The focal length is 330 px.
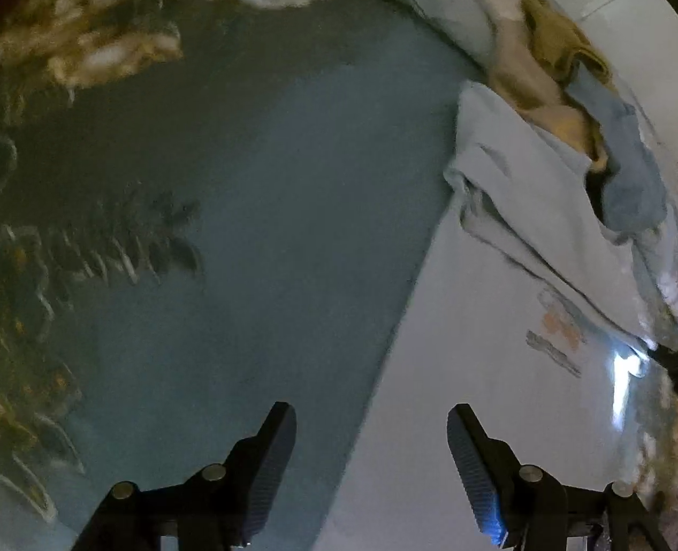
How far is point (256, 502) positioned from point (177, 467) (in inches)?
3.77

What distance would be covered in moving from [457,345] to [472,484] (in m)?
0.135

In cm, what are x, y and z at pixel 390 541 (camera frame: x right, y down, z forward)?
(2.9, 16.3, 15.2)

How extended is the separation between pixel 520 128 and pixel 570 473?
0.350 m

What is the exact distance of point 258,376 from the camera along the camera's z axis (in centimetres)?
15.7

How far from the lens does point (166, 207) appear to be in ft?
0.529

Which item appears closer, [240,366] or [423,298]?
[240,366]

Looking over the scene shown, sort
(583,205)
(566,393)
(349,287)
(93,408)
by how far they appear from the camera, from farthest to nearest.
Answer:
(583,205) → (566,393) → (349,287) → (93,408)

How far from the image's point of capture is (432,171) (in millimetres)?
239

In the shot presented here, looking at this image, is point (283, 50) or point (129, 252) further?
point (283, 50)

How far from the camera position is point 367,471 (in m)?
0.161

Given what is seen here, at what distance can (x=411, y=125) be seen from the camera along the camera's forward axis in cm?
24.8

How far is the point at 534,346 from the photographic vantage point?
23.1 centimetres

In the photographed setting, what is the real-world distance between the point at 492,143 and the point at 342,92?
0.458ft

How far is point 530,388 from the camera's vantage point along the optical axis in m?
0.218

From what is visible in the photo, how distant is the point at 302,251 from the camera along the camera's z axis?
0.183 meters

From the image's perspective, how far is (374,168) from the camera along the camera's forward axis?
0.718ft

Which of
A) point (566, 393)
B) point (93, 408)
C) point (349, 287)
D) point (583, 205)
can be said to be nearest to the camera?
point (93, 408)

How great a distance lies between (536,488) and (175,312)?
0.164 metres

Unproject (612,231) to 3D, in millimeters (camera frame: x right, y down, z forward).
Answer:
(365, -75, 329)

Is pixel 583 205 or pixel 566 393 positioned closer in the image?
pixel 566 393

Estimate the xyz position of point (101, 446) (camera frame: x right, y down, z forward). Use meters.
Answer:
(-0.123, 0.080, 0.117)

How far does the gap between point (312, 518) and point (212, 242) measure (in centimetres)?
15.9
